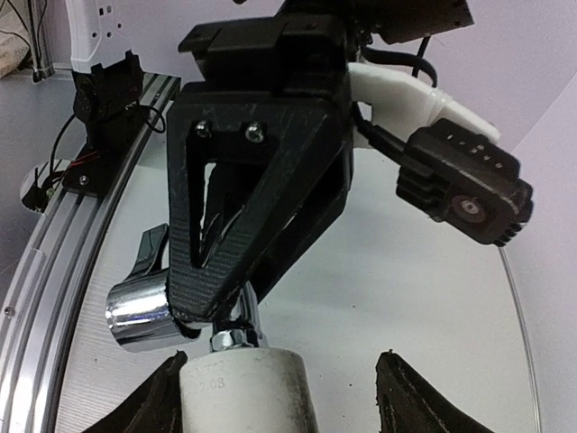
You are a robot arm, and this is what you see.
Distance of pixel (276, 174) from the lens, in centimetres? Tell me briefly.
The camera is separated from pixel (276, 174) by 9.6 centimetres.

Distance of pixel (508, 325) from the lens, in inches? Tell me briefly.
From the lens, pixel (508, 325) is about 17.3 inches away.

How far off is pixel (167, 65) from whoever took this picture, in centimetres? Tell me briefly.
Seen from the camera, pixel (167, 65) lies at a depth of 51.5 centimetres.

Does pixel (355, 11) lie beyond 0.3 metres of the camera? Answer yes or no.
No

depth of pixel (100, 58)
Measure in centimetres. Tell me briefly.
From where the picture was taken, pixel (100, 58) is about 28.1 centimetres away.

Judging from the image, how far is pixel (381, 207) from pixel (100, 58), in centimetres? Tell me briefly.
The 3D distance between pixel (381, 207) and pixel (100, 58) comes to 47.3 centimetres.

